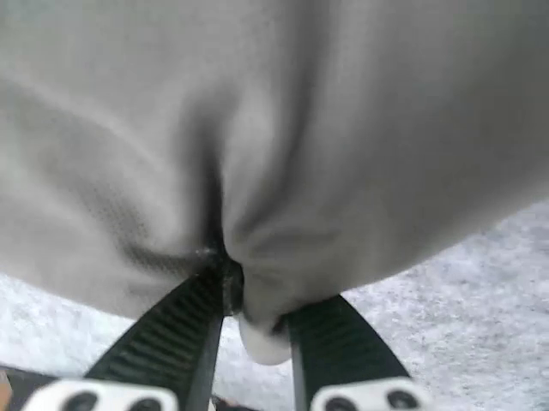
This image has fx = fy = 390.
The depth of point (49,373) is 9.7 inches.
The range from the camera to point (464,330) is 6.0 inches.
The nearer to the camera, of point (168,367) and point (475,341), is point (168,367).
